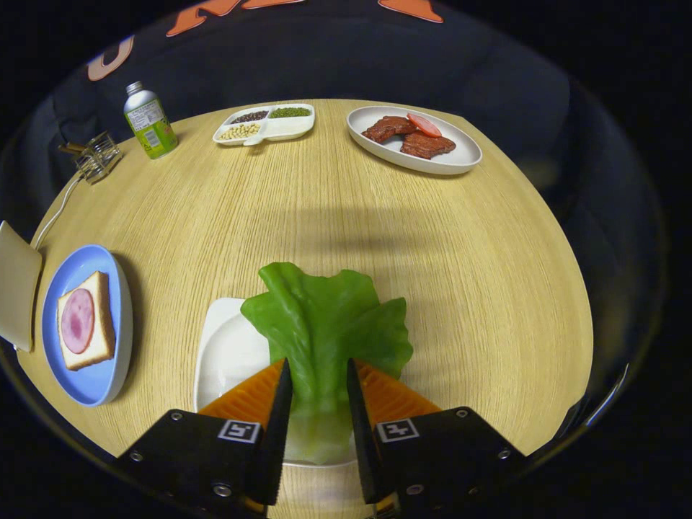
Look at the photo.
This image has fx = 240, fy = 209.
Q: Ranking the white oval plate located at column 459, row 154 and the spot at column 238, row 253 by distance from the camera, which comes out farther?
A: the white oval plate located at column 459, row 154
Q: I'm wondering how far the white oval plate located at column 459, row 154 is from the white tray located at column 224, row 345. Roughly is fine.
A: about 375 mm
Q: Is the white tray located at column 224, row 345 in excess of 60 mm from the lens? (Y/N)
A: Y
Q: Measure the straight-line distance from the divided white dish located at column 288, row 129 to the bench located at column 429, row 230. Roughly is fine.
A: about 248 mm
Q: Say which is nearer to the lens: the bench located at column 429, row 230 or the divided white dish located at column 288, row 129.
A: the bench
Q: the depth at the spot at column 400, row 161? Roughly is fine.
A: about 238 mm
Q: The spot at column 202, row 166 is it farther from camera than the spot at column 471, row 412? (Y/N)
A: Y
